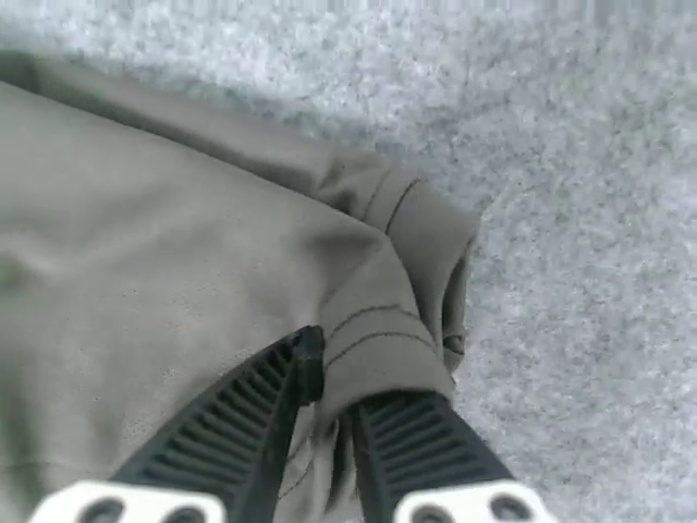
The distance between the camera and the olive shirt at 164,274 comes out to fourteen centimetres.
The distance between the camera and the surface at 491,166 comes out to fifteen centimetres.
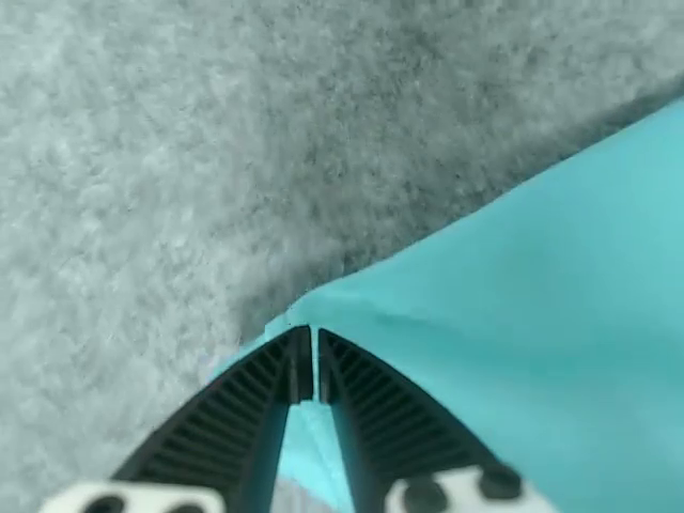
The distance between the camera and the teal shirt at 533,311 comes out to fourteen centimetres.
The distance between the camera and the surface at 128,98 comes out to sixteen centimetres.
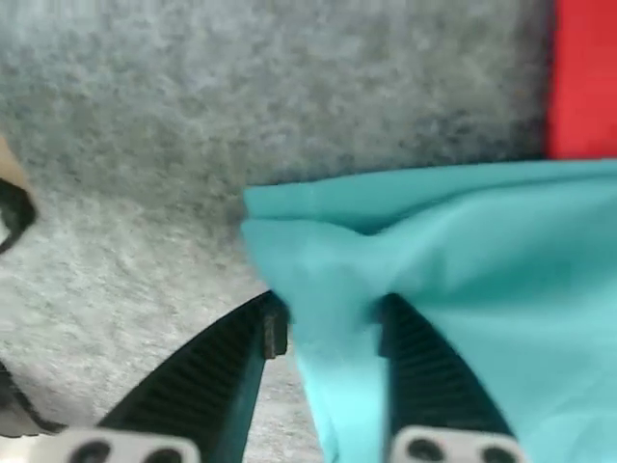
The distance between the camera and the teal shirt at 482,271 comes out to ten centimetres.
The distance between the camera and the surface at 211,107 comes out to nine centimetres.
